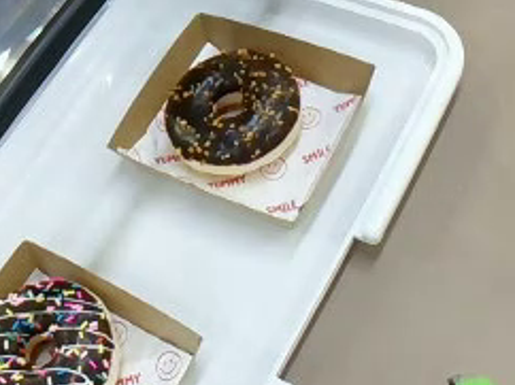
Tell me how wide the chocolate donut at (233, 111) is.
about 9 centimeters
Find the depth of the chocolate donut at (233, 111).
about 51 centimeters
